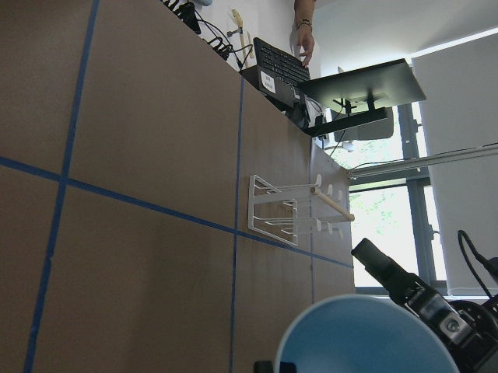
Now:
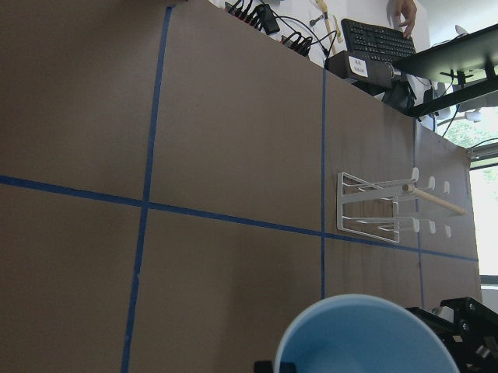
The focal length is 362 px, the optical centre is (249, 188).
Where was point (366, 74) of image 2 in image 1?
[274, 91]
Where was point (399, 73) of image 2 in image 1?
[298, 97]
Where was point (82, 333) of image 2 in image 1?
out of view
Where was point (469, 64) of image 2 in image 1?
[356, 96]
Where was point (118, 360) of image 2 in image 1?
[21, 355]
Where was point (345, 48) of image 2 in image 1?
[256, 64]
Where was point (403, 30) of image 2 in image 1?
[302, 60]
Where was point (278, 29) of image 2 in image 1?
[199, 32]
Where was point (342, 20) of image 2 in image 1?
[254, 38]
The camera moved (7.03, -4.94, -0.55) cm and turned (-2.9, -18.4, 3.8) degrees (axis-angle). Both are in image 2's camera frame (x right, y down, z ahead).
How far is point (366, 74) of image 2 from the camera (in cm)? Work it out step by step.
In image 1: (274, 91)
Lens distortion: small
Without the rotation = (274, 91) rotated by (2.9, 18.4, -3.8) degrees = (391, 57)
Parallax in x = 391 − 366 = 25 px
Pixels from centre = 391 − 249 = 142 px
Depth = (focal length × move right − pixels from centre × move ahead) / parallax = (362 × 7.03 − 142 × (-0.55)) / 25 = (2544.86 − (-78.1)) / 25 = 2622.96 / 25 = 104.9 cm
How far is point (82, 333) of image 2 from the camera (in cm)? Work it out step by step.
In image 1: out of view, so can't triangulate
Depth ≈ 45.6 cm
